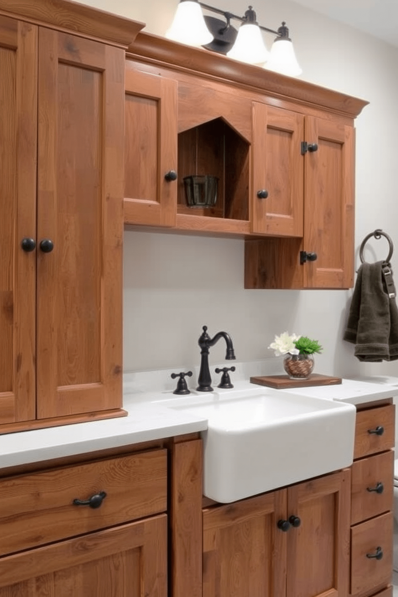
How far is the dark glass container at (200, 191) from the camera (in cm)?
204.1
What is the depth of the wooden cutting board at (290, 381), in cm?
227.9
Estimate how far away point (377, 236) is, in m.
2.775
